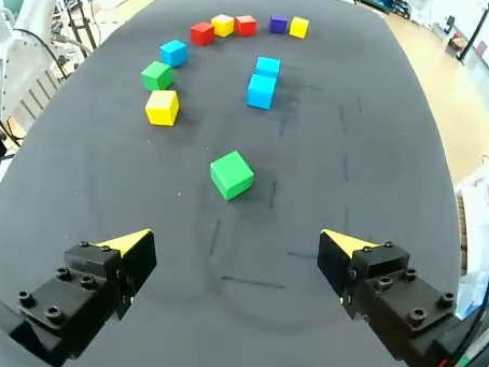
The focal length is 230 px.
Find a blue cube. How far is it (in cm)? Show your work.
Location: (261, 90)
Edges: (248, 88), (273, 94)
Size in the image = √((273 − 248)² + (94 − 88)²) = 26 px
Physical size ≈ 3.1 cm
Distance from the camera = focal length × physical size ÷ size in the image = 230 × 3.1 ÷ 26 = 27.4 cm
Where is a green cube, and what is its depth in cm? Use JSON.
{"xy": [157, 75], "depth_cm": 26.7}
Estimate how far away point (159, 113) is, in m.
0.245
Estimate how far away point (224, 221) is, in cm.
21.0
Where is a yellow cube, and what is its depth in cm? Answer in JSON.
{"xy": [163, 104], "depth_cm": 24.1}
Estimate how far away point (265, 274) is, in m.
0.186
